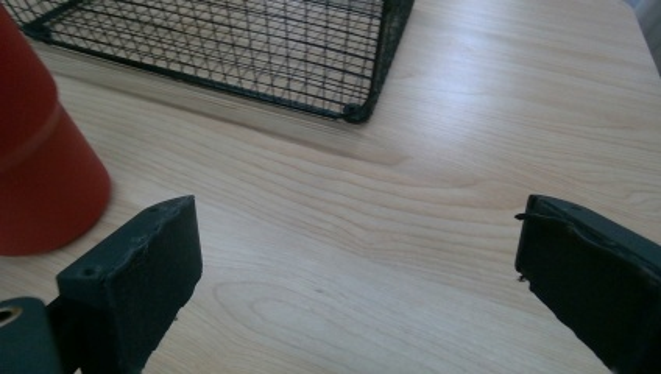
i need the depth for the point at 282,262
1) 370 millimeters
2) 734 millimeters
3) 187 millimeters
3
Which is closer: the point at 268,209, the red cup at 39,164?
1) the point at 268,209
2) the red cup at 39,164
2
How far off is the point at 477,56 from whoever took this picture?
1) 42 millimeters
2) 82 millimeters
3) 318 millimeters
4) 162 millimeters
3
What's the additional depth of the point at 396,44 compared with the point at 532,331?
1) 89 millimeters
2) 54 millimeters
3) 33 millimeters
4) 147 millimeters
4
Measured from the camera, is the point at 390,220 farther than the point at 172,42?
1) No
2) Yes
1
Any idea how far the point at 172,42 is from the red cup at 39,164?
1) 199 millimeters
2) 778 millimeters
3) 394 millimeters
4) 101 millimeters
1
